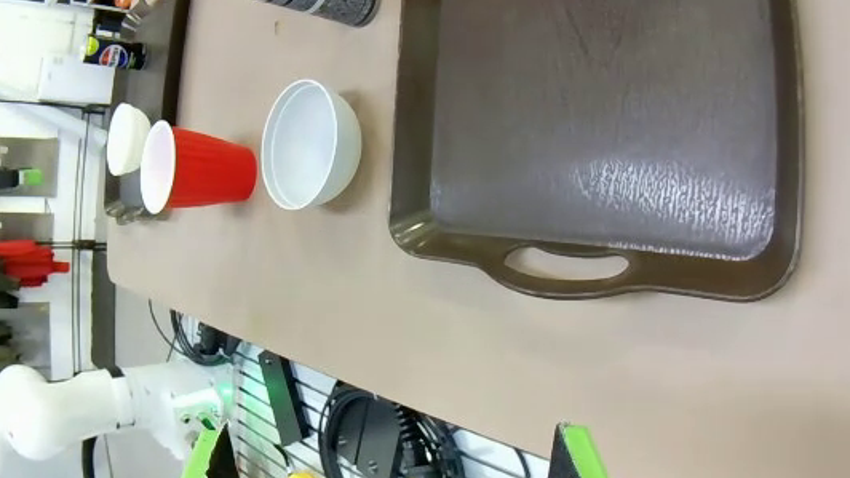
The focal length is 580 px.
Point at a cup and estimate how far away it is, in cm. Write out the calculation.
Position in the image: (190, 167)
Opposite edges: (198, 133), (198, 205)
Size in pixels = 205 - 133 = 72 px
True size ≈ 7.6 cm
Distance = focal length · true size / size in pixels = 580 · 7.6 / 72 = 61.2 cm
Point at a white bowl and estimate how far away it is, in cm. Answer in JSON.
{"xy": [310, 133], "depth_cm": 53.9}
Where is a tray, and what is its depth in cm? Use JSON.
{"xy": [598, 101], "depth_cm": 33.0}
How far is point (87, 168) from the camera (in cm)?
367.3
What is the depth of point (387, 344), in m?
0.48
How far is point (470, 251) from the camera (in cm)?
39.4
